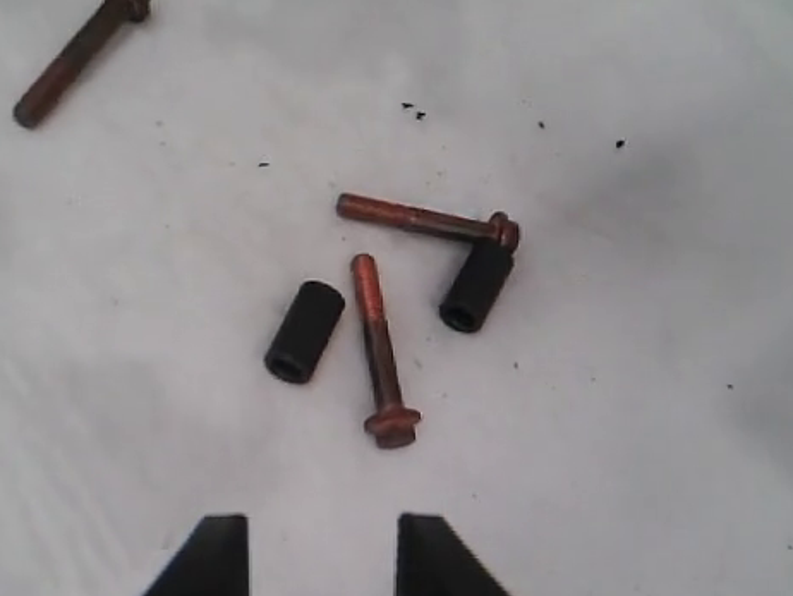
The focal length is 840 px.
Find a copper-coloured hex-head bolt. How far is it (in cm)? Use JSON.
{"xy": [357, 208], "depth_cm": 32.4}
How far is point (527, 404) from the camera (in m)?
0.325
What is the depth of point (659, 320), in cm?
36.0
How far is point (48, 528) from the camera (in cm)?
25.7
